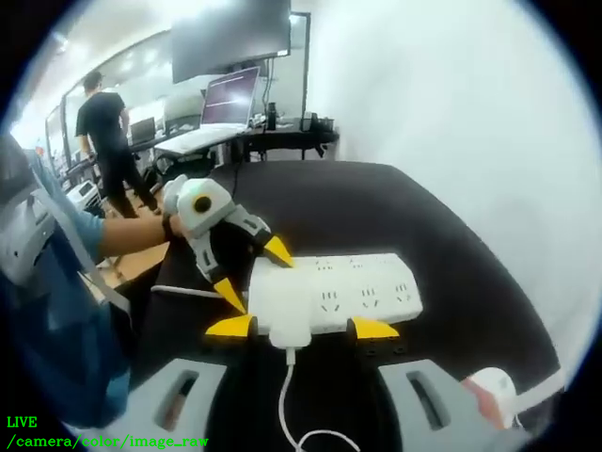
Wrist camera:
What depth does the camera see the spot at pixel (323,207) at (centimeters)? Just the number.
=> 41.8
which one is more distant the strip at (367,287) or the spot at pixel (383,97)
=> spot at pixel (383,97)
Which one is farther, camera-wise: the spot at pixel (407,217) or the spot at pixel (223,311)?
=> spot at pixel (407,217)
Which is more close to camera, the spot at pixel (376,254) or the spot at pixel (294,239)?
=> spot at pixel (376,254)
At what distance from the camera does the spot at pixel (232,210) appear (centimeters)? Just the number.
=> 26.0
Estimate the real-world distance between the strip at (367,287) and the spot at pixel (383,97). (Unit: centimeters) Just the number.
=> 87.1
